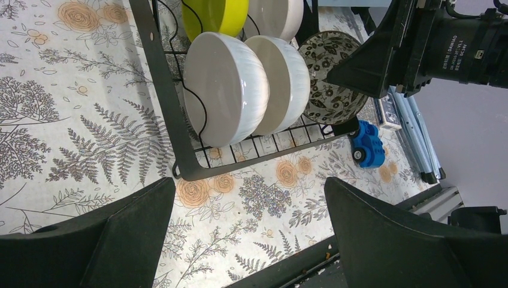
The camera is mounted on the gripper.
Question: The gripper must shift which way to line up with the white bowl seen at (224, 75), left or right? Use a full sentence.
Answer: Relative to my fingers, the white bowl seen at (224, 75) is on my left.

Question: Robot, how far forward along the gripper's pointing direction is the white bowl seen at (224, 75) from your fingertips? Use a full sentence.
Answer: The forward offset of the white bowl seen at (224, 75) from the gripper's fingertips along the gripper's pointing direction is 128 mm.

